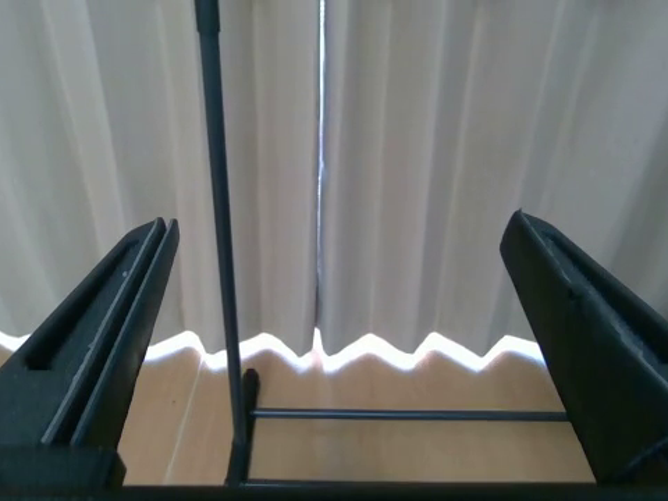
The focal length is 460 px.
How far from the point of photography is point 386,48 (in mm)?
761

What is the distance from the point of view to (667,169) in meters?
0.875

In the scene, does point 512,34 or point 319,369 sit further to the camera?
point 319,369

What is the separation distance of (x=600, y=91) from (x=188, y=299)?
2.985ft

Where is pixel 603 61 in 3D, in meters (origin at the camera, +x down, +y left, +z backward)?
(-0.314, -0.447, -0.778)

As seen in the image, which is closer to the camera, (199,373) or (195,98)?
(195,98)

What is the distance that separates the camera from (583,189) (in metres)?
0.898

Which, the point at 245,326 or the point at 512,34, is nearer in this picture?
the point at 512,34

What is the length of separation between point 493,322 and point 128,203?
83.6 centimetres

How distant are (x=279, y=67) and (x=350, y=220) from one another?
31.9 centimetres

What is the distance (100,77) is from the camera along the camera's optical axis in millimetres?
776

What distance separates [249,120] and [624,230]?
2.519 feet

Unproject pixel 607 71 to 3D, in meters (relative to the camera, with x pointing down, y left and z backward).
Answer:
(-0.301, -0.459, -0.788)

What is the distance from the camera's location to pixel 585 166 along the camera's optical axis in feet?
2.864

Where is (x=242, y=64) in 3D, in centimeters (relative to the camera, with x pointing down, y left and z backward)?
(-31.4, 15.4, -75.5)

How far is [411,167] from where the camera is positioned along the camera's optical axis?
86.7cm

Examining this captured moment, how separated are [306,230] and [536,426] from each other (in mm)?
619

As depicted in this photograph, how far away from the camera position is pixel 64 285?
1008 mm

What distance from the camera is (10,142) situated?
32.87 inches

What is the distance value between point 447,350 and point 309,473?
0.437 meters

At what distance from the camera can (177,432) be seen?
0.882 m
